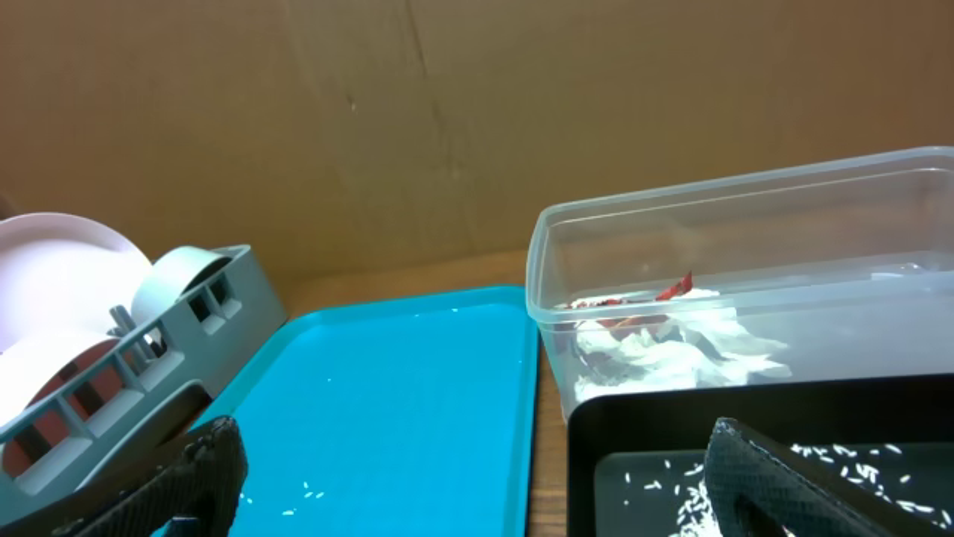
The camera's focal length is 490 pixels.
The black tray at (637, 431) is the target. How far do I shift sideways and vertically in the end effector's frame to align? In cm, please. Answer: 10.2 cm right, 14.8 cm down
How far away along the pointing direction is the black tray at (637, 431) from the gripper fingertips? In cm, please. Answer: 16.1 cm
